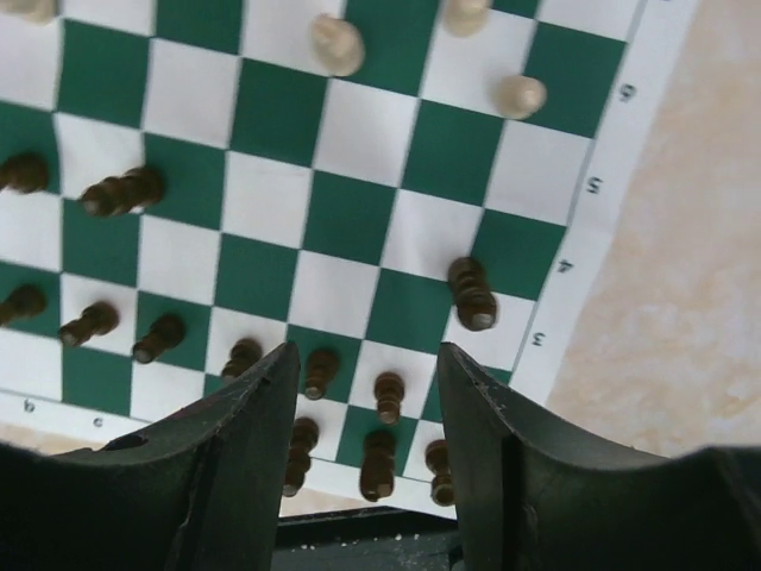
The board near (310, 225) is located eight centimetres from the end effector's fingertips.
